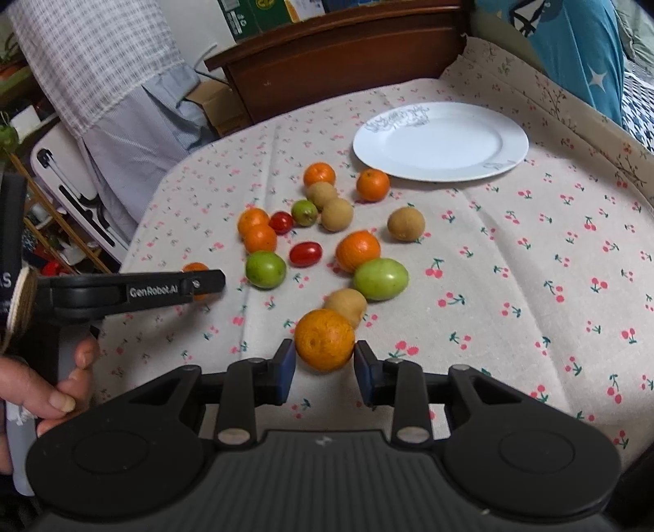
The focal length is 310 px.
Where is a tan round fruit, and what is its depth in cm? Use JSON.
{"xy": [405, 224], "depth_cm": 21.7}
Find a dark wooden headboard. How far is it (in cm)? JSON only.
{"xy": [285, 69], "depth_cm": 45.6}
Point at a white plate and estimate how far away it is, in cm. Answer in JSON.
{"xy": [437, 141], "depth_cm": 30.7}
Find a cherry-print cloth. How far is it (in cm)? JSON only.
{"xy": [530, 267], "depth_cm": 17.7}
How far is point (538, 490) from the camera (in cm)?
3.3
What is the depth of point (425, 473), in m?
0.044
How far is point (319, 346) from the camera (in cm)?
13.9
